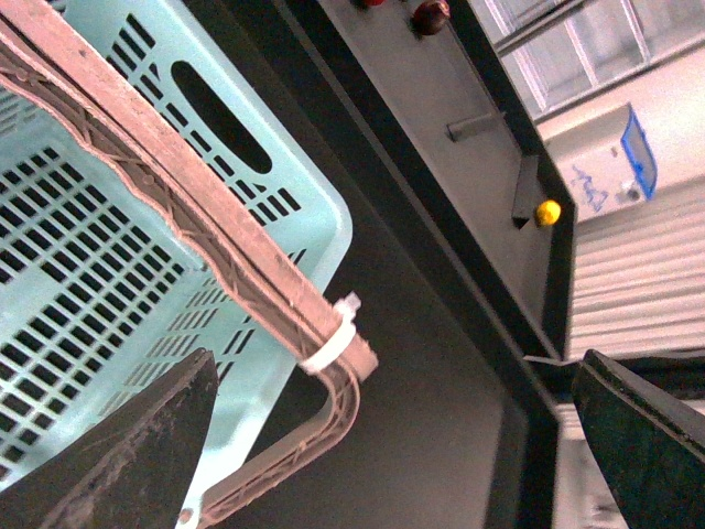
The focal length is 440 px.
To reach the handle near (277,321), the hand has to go left.
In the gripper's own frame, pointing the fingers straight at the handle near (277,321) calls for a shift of 0.038 m left and 0.035 m down.
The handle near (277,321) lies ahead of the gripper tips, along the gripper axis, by 0.063 m.
